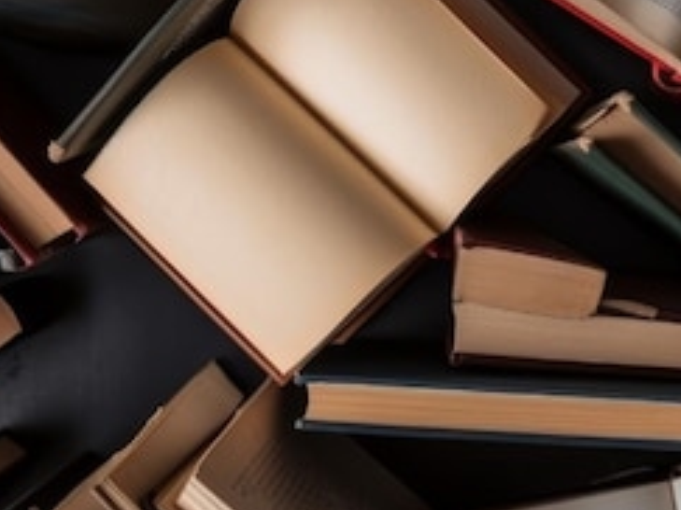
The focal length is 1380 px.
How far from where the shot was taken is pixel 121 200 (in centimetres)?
116

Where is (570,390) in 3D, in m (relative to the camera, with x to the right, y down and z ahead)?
(0.19, 0.11, 1.11)

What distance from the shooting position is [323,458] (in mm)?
1219

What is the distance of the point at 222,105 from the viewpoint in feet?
3.70

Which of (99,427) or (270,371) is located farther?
(99,427)

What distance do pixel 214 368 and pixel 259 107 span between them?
0.88 feet

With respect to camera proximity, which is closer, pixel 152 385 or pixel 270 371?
pixel 270 371

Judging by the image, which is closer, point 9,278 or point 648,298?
point 648,298

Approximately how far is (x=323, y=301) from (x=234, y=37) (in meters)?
0.25

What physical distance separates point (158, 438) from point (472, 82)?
15.3 inches

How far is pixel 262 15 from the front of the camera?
1161mm

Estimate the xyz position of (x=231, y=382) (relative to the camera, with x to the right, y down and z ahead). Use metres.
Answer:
(-0.10, 0.12, 1.30)

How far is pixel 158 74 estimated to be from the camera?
46.9 inches

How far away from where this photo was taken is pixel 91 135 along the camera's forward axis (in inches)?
46.0

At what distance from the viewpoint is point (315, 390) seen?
3.68 feet

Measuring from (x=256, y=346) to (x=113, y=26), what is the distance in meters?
0.33

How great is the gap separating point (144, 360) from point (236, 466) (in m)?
0.29

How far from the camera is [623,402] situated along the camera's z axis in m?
1.11

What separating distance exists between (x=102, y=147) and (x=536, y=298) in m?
0.39

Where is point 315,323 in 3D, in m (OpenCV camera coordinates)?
(-0.02, 0.05, 1.10)

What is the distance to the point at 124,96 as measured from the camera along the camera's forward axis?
3.82ft
